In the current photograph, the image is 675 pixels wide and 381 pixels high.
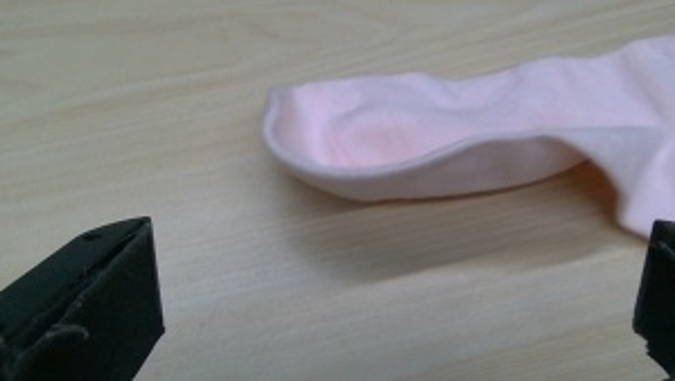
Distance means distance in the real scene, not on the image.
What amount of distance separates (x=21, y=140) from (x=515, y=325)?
17.2 centimetres

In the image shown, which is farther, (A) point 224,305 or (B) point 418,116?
(B) point 418,116

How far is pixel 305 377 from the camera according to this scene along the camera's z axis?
0.421 ft

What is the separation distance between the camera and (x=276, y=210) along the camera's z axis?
0.509ft

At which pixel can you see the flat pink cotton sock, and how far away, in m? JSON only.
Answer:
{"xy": [551, 143], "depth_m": 0.129}

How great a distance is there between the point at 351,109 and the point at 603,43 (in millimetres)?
106

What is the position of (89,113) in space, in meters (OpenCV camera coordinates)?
(-0.088, -0.027, 0.178)

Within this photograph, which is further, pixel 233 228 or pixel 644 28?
pixel 644 28

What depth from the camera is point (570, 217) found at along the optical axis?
15.1cm

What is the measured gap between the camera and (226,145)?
16.9cm

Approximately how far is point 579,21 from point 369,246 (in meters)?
0.133

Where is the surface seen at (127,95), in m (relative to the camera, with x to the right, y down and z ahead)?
(-0.076, -0.034, 0.182)

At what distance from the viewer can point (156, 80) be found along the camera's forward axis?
0.186 metres

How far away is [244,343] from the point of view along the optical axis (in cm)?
13.3

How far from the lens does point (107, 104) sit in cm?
18.0

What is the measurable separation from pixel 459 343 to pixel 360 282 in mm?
32

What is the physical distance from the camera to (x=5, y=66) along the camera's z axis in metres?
0.191
